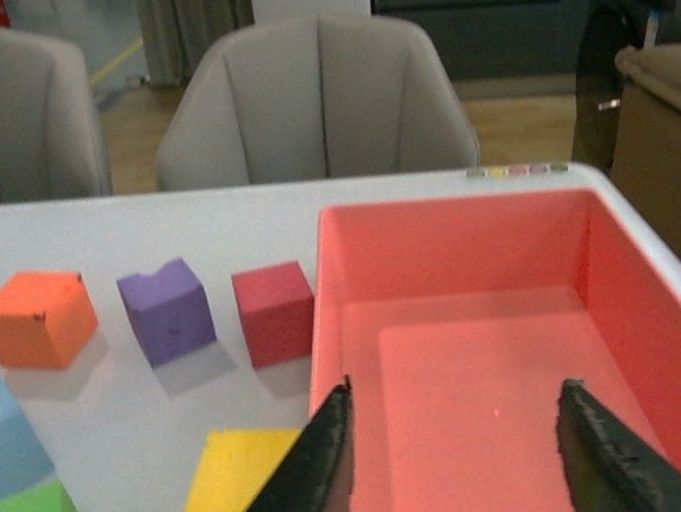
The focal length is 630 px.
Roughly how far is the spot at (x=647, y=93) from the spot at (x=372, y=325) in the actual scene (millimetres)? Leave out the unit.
1285
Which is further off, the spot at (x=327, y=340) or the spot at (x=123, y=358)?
spot at (x=123, y=358)
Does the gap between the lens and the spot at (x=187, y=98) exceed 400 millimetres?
Yes.
